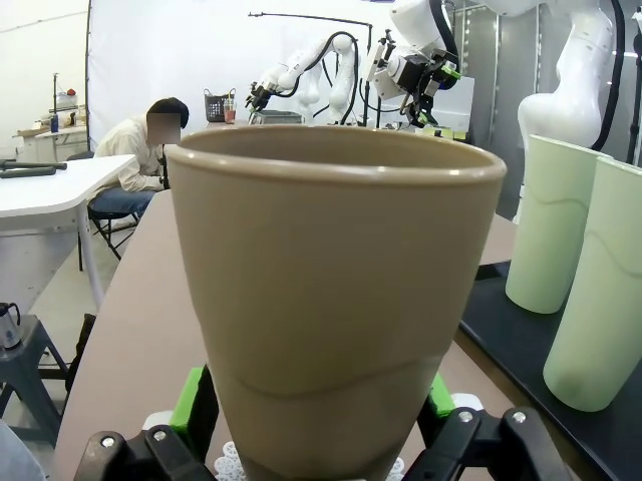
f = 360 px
**Question:** Straight-line distance, the cup at x=331, y=302 to point x=214, y=37?
A. 3.23 m B. 1.54 m
**Answer:** A. 3.23 m

**Question:** For the log: distance between point x=77, y=62 and point x=182, y=48?
A. 2.21 m B. 5.28 m C. 3.42 m D. 8.15 m
**Answer:** A. 2.21 m

**Question:** Say the depth of the cup at x=331, y=302.
A. 0.06 m B. 0.03 m
**Answer:** A. 0.06 m

**Question:** Say the depth of point x=214, y=37.
A. 2.63 m B. 4.92 m
**Answer:** A. 2.63 m

**Question:** Checking: how far is point x=335, y=469 from point x=185, y=14?
A. 2.25 m B. 3.29 m C. 4.81 m
**Answer:** B. 3.29 m

**Question:** What's the depth to point x=335, y=469?
A. 0.06 m B. 0.09 m
**Answer:** B. 0.09 m

